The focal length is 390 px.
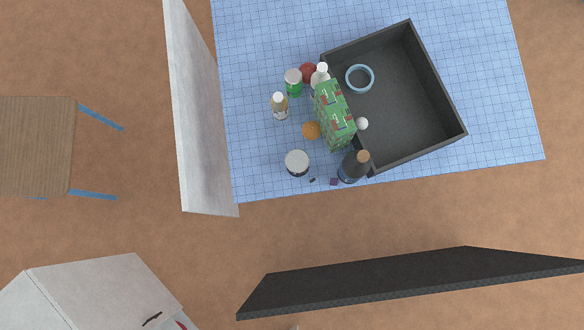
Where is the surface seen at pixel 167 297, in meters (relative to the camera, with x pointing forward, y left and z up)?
(1.892, 0.614, -0.651)

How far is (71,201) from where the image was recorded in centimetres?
206.0

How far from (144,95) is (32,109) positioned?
1.920 feet

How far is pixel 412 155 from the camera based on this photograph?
111.7cm

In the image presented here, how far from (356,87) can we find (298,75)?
23.1 centimetres

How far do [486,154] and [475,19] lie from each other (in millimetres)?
465

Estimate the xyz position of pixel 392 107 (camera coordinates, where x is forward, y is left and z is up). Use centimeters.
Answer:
(126.1, -33.0, 18.8)

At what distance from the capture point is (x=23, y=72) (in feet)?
7.168

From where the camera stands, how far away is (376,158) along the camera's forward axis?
1.237 meters

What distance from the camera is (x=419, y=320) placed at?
191.7 cm

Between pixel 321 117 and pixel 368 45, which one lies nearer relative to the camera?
pixel 321 117

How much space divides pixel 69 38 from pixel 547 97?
8.794 feet

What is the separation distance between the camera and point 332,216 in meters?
2.009

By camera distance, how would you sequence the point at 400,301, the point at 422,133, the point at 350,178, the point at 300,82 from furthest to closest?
the point at 400,301 > the point at 422,133 > the point at 300,82 > the point at 350,178

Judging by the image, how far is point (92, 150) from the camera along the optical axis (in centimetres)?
210.2

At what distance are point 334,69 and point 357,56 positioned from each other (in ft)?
0.295

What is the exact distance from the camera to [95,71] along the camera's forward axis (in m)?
2.173

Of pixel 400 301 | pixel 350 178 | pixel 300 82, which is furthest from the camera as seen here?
pixel 400 301

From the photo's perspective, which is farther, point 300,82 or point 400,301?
point 400,301

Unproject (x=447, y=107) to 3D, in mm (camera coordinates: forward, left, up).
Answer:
(1163, -469, 174)

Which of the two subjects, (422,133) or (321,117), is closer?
(321,117)

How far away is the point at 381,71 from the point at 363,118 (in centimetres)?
19.0

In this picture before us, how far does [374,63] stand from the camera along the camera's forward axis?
4.223 feet
